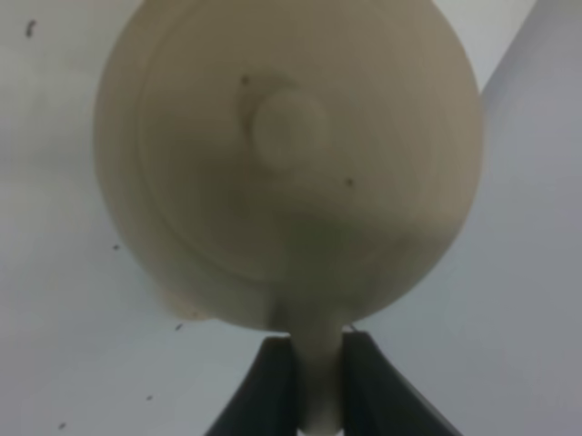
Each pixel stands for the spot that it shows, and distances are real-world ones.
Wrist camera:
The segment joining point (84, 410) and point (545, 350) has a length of 36.0 cm.
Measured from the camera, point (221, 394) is 44.3 cm away.
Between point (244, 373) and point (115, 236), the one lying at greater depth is point (244, 373).
